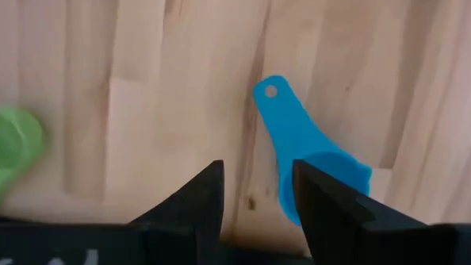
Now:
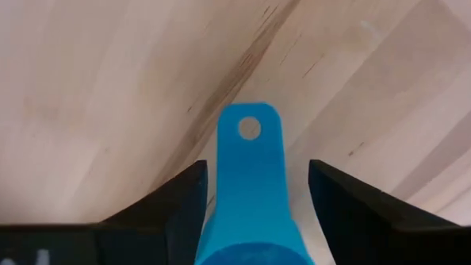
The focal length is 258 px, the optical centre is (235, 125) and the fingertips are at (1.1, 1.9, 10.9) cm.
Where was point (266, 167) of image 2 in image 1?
[289, 112]
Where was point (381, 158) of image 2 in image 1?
[369, 83]
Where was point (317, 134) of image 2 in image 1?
[318, 84]
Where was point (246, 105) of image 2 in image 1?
[265, 80]
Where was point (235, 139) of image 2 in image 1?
[266, 99]
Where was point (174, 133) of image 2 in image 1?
[236, 126]
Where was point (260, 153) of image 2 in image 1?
[282, 104]
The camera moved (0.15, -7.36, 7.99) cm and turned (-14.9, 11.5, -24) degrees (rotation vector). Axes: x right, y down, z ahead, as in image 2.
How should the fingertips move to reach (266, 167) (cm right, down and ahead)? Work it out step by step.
Match in image 1: (289, 112)
Lens distortion: small
Without the rotation = (289, 112) rotated by (14.9, -11.5, 24) degrees = (253, 58)
Shift in y = 58 - 167 = -109 px
Pixels from centre = 58 - 125 = -67 px
Depth = (focal length · move down - pixels from centre · move ahead) / shift = (258 · (-7.36) - (-67) · 7.99) / (-109) = (-1898.88 - (-535.33)) / (-109) = -1363.55 / (-109) = 12.5 cm
Right of the camera = (x - centre x) · depth / focal length = (266 - 235) · 12.5 / 258 = 1.5 cm
Down from the camera = (y - centre y) · depth / focal length = (167 - 125) · 12.5 / 258 = 2.0 cm
Offset = (right, down, depth) - fingertips = (1.5, 2.0, 12.5) - (1.1, 1.9, 10.9) = (0.4, 0.1, 1.6) cm
If I closed now, would that point be between the fingertips? maybe
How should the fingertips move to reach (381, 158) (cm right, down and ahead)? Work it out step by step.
Match in image 1: (369, 83)
Lens distortion: small
Without the rotation = (369, 83) rotated by (14.9, -11.5, 24) degrees = (333, 66)
Shift in y = 66 - 158 = -92 px
Pixels from centre = 66 - 125 = -59 px
Depth = (focal length · move down - pixels from centre · move ahead) / shift = (258 · (-7.36) - (-59) · 7.99) / (-92) = (-1898.88 - (-471.41)) / (-92) = -1427.47 / (-92) = 15.5 cm
Right of the camera = (x - centre x) · depth / focal length = (381 - 235) · 15.5 / 258 = 8.8 cm
Down from the camera = (y - centre y) · depth / focal length = (158 - 125) · 15.5 / 258 = 2.0 cm
Offset = (right, down, depth) - fingertips = (8.8, 2.0, 15.5) - (1.1, 1.9, 10.9) = (7.7, 0.1, 4.6) cm
If I closed now, would that point be between the fingertips? no
